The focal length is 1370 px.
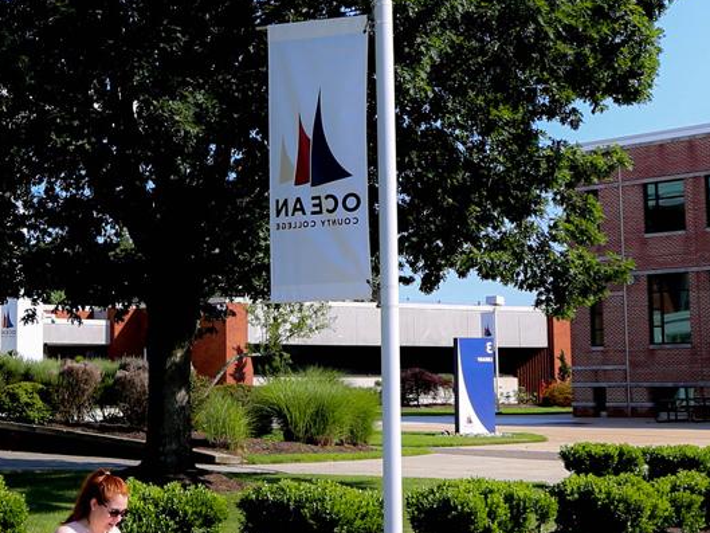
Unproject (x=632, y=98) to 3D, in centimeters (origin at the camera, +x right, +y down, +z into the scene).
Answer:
(369, -229, 2002)

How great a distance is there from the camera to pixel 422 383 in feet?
224

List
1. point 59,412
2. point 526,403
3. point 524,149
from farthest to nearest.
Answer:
1. point 526,403
2. point 59,412
3. point 524,149

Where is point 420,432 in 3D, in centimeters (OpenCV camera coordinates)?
(163, 444, 3753)

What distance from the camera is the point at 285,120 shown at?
7.80 metres

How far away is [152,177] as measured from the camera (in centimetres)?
1843

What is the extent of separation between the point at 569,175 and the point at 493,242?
1.46 meters

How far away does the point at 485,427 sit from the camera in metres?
37.5

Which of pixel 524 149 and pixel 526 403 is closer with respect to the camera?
pixel 524 149

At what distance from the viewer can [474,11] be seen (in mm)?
16243

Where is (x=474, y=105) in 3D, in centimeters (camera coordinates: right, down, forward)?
(136, -194, 1720)

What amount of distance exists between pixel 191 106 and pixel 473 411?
78.4ft

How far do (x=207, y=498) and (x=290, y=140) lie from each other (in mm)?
4955

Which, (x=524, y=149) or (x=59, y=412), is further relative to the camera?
(x=59, y=412)

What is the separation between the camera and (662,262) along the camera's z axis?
52.2 meters

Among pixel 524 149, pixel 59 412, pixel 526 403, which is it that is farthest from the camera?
pixel 526 403

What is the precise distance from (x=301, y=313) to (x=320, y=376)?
2.97 m

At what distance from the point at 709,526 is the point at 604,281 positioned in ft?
22.6

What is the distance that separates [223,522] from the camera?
44.1 ft

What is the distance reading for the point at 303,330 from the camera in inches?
1385

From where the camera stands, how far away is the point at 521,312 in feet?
267

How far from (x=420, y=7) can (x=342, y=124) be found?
8006mm
